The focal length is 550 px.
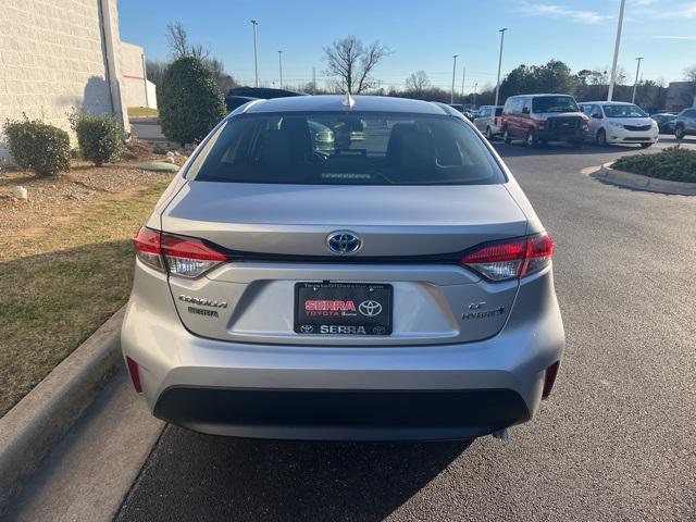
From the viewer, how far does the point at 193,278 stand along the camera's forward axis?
2.17 m

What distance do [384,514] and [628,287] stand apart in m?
4.02

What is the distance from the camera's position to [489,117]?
28.0m

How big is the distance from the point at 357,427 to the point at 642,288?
423 cm

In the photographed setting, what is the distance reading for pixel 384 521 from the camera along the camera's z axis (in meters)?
2.33

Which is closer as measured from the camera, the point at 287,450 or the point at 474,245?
the point at 474,245

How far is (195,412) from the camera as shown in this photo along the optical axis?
221 centimetres

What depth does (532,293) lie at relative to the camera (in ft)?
7.37

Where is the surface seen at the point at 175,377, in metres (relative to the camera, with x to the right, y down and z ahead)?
(-0.68, 0.46, 2.17)

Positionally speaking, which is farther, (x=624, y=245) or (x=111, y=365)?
(x=624, y=245)

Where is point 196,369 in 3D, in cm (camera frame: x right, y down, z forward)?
(-59, 42, 213)

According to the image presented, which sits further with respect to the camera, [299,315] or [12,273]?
[12,273]

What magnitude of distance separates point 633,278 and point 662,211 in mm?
4191

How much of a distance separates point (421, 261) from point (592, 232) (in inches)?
251

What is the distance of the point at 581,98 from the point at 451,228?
6949cm

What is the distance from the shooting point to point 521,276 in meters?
2.21

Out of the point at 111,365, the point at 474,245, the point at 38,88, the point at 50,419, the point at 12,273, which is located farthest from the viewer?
the point at 38,88

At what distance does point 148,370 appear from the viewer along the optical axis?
226 cm

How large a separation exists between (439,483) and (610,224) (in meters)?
6.69

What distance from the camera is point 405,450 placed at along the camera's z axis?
282cm

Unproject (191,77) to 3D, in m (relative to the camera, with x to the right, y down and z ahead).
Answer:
(-4.13, -4.84, 14.46)

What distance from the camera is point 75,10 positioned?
12703mm

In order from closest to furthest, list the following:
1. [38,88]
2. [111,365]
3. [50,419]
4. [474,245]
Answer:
[474,245]
[50,419]
[111,365]
[38,88]
